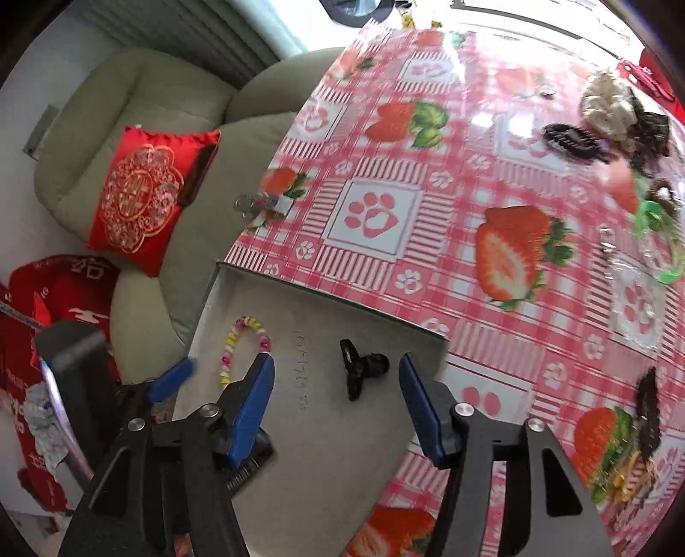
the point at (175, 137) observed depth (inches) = 22
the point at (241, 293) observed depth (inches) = 9
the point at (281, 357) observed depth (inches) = 8
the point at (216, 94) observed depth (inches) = 27
